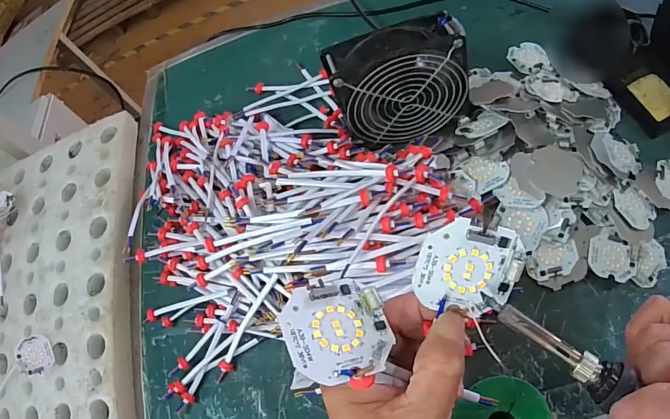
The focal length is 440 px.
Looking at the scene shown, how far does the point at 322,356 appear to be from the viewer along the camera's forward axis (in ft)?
0.568

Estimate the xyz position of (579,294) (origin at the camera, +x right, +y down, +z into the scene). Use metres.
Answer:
(0.209, 0.066, 0.330)

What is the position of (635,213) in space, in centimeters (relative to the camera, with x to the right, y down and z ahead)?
(27.4, -0.6, 33.5)

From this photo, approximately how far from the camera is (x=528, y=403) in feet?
0.806

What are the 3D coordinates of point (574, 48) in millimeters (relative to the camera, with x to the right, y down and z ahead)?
(265, -189, 419)

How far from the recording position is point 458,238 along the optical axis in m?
0.187

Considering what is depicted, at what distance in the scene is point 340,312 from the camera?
189 millimetres

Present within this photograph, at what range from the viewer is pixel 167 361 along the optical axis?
0.403m

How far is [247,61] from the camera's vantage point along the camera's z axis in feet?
1.844

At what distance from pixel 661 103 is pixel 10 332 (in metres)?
0.801

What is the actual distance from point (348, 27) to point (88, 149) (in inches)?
15.06

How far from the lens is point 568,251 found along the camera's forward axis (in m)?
0.339

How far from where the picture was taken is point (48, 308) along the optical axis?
430mm

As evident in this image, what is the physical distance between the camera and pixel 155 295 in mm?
433

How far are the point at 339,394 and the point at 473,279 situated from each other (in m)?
0.082
